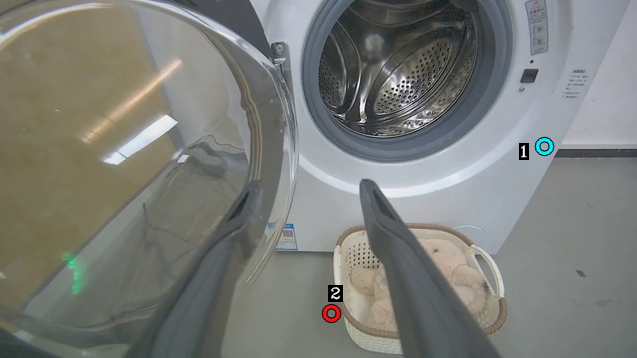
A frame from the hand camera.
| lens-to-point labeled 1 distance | 439 millimeters |
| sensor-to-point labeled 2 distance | 576 millimeters |
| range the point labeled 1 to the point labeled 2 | 566 millimeters |
